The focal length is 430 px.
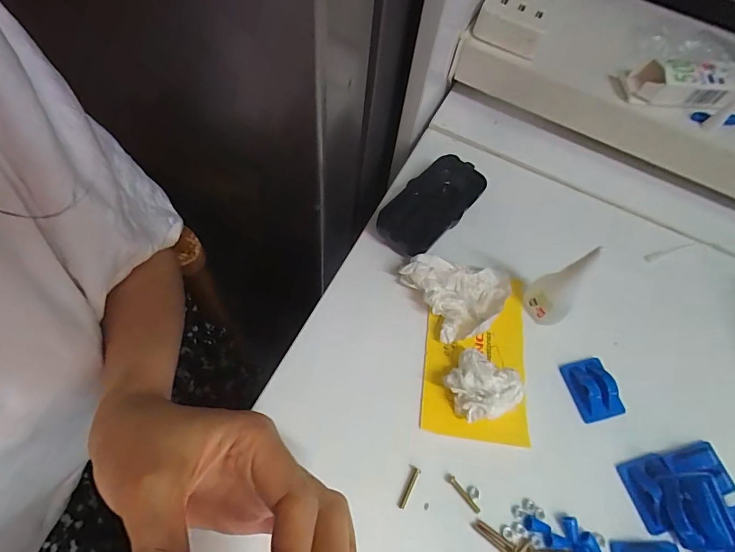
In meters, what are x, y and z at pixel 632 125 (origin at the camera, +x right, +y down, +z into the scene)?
(0.247, -0.140, 0.398)

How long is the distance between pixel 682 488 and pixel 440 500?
15.4cm

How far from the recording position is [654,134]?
39.4 cm

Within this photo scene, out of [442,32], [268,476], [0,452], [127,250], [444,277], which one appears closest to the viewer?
[268,476]

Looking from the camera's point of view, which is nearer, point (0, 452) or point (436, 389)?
point (0, 452)

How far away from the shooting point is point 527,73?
16.26 inches

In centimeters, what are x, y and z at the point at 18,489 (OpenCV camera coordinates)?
(-21.1, 12.9, 25.7)

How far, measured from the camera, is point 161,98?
47.5 cm

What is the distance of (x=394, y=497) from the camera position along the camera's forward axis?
10.97 inches

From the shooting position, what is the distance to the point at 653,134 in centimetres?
39.5

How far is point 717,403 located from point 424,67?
381mm

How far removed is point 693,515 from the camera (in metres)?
0.27

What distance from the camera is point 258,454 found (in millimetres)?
178

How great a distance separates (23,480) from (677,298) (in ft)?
1.63

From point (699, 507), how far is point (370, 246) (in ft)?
0.94

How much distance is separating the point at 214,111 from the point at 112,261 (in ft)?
0.81

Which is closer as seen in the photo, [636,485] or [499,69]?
[636,485]

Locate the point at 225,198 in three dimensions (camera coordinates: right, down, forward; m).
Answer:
(-0.190, -0.103, 0.572)

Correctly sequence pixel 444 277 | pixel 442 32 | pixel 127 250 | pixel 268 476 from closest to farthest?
pixel 268 476 → pixel 127 250 → pixel 444 277 → pixel 442 32

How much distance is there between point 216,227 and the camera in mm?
611

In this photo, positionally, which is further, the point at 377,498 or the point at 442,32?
the point at 442,32

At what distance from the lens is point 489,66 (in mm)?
423

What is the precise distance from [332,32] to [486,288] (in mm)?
274
